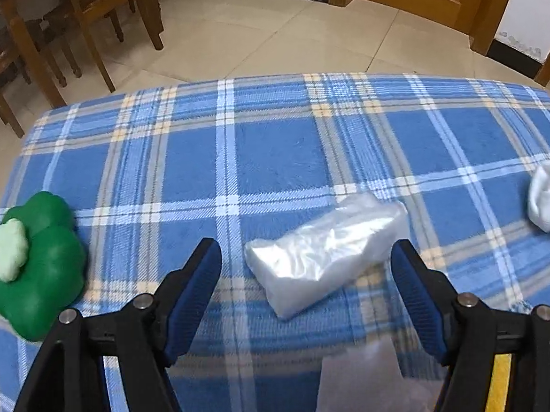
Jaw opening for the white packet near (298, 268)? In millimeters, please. ~32 mm
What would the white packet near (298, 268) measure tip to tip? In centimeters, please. ~7.0 cm
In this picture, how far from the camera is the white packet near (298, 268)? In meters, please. ~0.113 m
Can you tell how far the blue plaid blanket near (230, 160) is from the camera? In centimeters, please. ~17.3 cm
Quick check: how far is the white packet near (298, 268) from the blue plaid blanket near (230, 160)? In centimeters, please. ~8.6 cm
